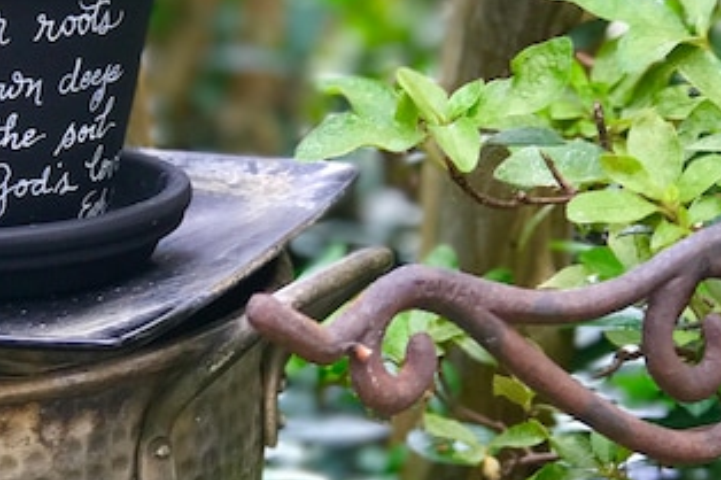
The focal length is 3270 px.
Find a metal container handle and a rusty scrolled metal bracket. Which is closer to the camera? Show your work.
Metal container handle: at (226, 357), depth ≈ 117.5 cm
Rusty scrolled metal bracket: at (662, 322), depth ≈ 106.7 cm
Depths: 106.7 < 117.5
Closer: rusty scrolled metal bracket
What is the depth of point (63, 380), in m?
1.17
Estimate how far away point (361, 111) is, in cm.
123.3
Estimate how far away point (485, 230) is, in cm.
146.9
